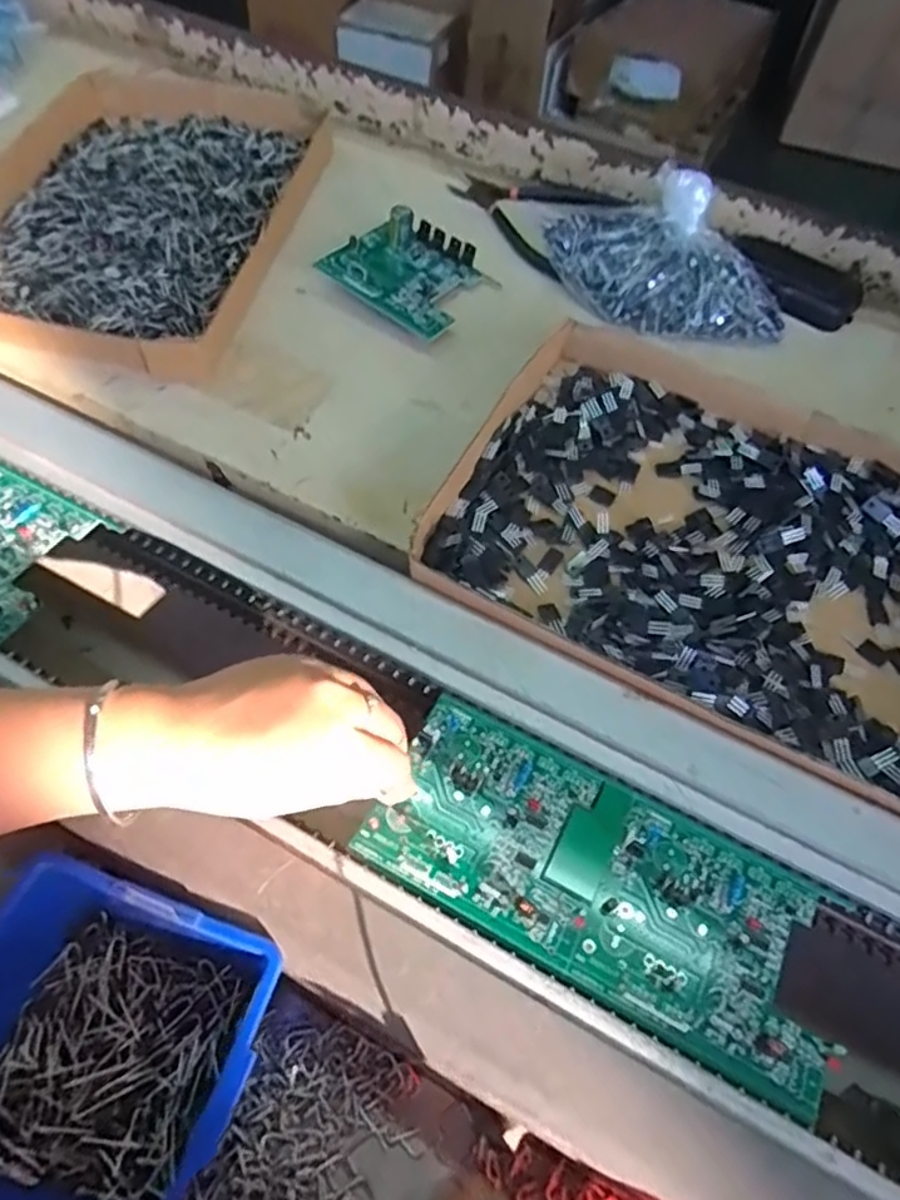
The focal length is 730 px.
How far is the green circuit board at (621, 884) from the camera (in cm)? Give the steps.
Edges: (376, 807), (825, 1078)
Physical size ≈ 24.3 cm
Size in pixels = sqrt((825 - 376)^2 + (1078 - 807)^2) = 524 px
Depth = focal length * physical size / size in pixels = 730 * 24.3 / 524 = 33.9 cm
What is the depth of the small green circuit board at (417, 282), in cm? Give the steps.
Edges: (336, 248), (446, 331)
Physical size ≈ 10.3 cm
Size in pixels = sqrt((446 - 336)^2 + (331 - 248)^2) = 138 px
Depth = focal length * physical size / size in pixels = 730 * 10.3 / 138 = 54.5 cm
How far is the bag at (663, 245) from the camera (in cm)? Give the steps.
Edges: (665, 165), (756, 345)
Physical size ≈ 14.6 cm
Size in pixels = sqrt((756 - 665)^2 + (345 - 165)^2) = 202 px
Depth = focal length * physical size / size in pixels = 730 * 14.6 / 202 = 52.8 cm
